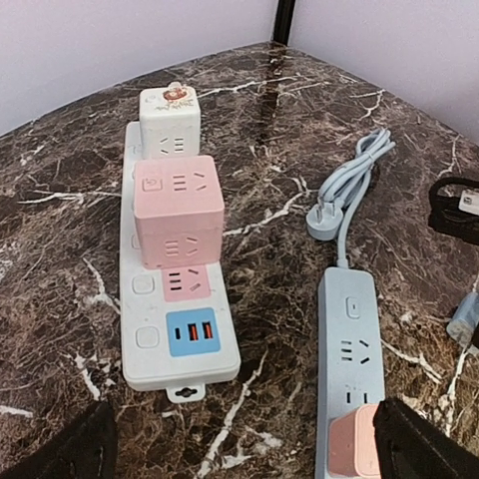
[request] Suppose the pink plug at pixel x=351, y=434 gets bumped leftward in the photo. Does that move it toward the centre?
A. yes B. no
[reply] A
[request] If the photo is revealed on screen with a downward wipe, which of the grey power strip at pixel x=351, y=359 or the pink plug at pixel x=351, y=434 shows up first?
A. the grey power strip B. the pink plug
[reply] A
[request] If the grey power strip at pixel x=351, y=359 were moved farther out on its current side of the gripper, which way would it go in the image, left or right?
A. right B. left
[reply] A
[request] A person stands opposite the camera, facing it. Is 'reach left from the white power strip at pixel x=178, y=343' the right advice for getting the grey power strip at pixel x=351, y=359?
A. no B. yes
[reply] B
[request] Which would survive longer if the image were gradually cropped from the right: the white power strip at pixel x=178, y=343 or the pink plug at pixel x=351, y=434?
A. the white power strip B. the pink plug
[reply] A
